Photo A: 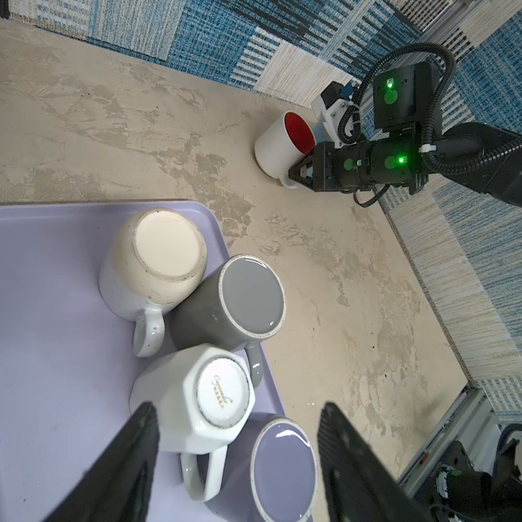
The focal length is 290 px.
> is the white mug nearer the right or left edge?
Left.
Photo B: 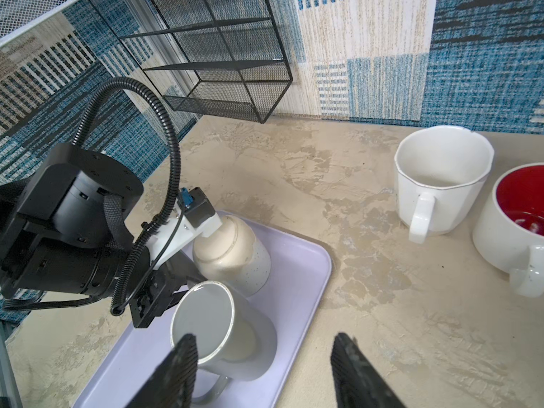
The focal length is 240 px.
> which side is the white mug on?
Right.
